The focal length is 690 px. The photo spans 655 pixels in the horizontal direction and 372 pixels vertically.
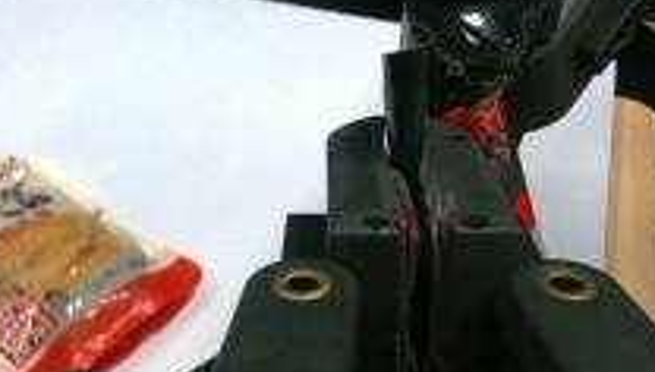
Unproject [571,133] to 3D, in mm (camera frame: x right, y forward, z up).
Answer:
(151, 421, 32)

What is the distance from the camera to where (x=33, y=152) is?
0.39m

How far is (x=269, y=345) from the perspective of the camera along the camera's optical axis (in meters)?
0.06

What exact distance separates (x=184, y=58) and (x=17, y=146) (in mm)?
133

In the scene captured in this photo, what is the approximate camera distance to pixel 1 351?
277 mm

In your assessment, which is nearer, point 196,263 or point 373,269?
point 373,269

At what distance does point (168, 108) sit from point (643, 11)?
12.68 inches

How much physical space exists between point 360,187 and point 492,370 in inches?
1.08

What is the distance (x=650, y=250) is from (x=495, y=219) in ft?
1.10

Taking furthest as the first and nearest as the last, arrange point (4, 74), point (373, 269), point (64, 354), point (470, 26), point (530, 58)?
point (4, 74), point (64, 354), point (530, 58), point (470, 26), point (373, 269)

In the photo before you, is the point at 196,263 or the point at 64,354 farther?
the point at 196,263

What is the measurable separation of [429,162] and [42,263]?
0.25 meters

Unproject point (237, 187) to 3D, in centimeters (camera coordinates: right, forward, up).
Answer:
(-4.9, 37.3, -0.1)

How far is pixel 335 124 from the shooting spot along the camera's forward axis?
0.42 meters

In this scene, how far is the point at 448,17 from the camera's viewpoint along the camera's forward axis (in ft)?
0.40

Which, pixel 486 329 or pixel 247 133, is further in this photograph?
pixel 247 133

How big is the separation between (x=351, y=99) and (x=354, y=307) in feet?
1.25

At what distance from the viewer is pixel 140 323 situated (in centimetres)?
28.4

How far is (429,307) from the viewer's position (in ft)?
0.28

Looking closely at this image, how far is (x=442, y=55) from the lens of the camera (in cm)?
11.7

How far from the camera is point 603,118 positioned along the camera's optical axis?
1.426 feet

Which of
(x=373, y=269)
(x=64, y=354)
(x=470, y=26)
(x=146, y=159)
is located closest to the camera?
(x=373, y=269)

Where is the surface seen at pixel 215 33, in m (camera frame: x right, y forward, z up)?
(-0.084, 0.510, 0.115)
